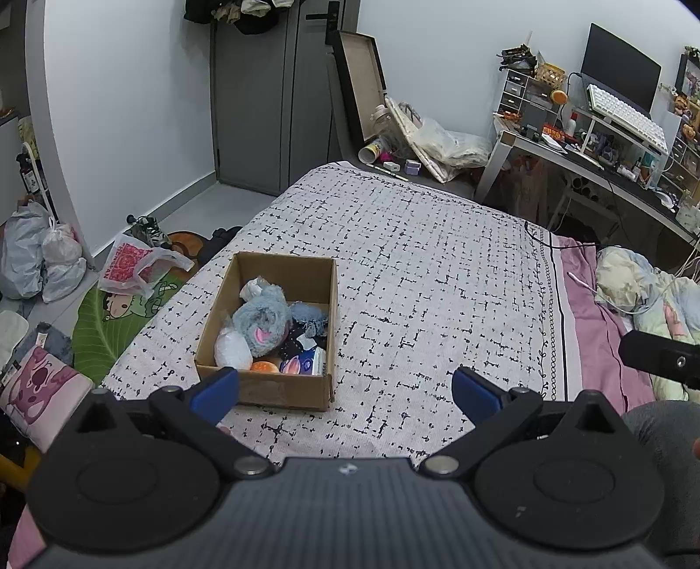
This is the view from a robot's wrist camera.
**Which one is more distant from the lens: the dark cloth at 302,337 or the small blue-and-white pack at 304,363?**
That's the dark cloth.

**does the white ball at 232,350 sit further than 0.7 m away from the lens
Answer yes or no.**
no

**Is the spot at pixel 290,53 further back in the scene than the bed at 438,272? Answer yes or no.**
yes

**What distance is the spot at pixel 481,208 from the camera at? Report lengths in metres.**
About 0.775 m.

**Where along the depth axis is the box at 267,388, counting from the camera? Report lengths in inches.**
Approximately 13.3 in.

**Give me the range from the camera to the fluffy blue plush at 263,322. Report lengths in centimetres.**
I'd estimate 42.3 cm.

